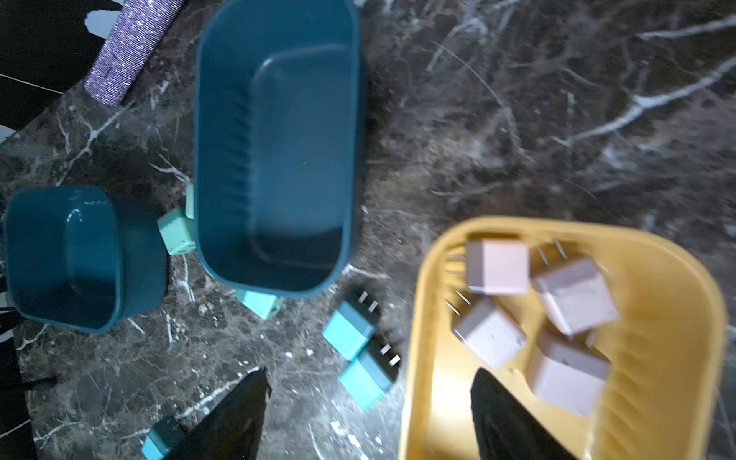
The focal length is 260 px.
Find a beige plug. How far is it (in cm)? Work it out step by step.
Pixel: (568, 371)
Edge pixels: (554, 404), (578, 347)
Size in the image = √((578 - 554)² + (404 - 347)²) = 62 px
Real size ≈ 4.5 cm
Distance from the camera = focal length × real size / size in the image = 260 × 4.5 / 62 = 18.9 cm
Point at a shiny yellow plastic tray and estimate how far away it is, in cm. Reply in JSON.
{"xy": [663, 347], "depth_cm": 17.4}
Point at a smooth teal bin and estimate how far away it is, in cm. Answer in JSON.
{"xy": [85, 250], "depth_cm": 40.4}
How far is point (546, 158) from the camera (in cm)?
22.1
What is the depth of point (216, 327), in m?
0.333
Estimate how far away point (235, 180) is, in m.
0.289
